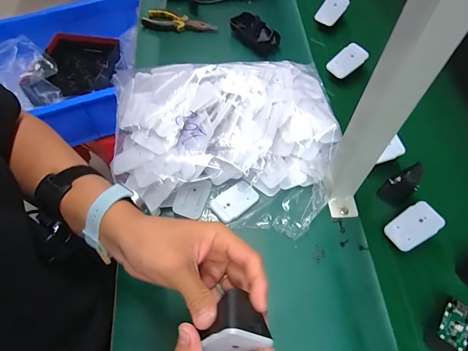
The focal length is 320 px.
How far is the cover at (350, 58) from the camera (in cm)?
59.0
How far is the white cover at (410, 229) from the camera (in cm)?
43.6
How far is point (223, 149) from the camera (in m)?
0.447
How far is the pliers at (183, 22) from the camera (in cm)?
66.5
